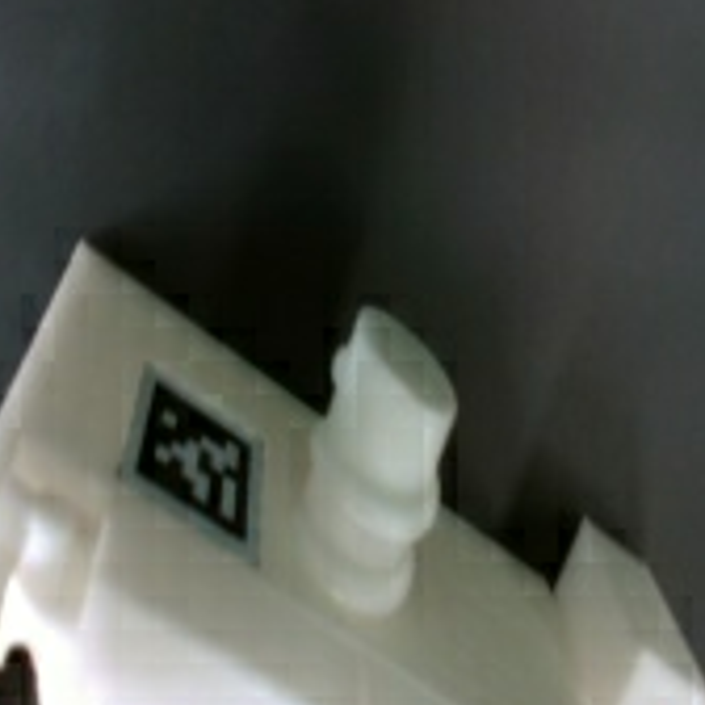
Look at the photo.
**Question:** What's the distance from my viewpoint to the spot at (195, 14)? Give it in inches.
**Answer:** 5.1 in

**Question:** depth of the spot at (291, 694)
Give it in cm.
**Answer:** 10.1 cm

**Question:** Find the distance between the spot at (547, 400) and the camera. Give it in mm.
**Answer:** 157 mm

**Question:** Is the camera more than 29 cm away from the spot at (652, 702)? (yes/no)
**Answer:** no

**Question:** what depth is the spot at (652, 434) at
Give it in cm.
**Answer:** 16.2 cm

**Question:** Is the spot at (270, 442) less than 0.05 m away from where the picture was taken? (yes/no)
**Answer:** no

